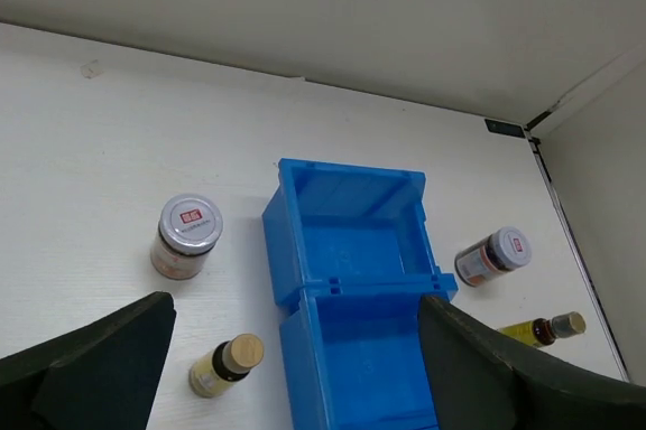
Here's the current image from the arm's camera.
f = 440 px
Q1. Whether the white-lidded jar at pixel (191, 221) is to the gripper's right. (Y/N)
A1. N

Q2. Is the white-lidded jar at pixel (191, 221) still farther away than 10 in along the line the tool tip is pointing? (Y/N)
A2. N

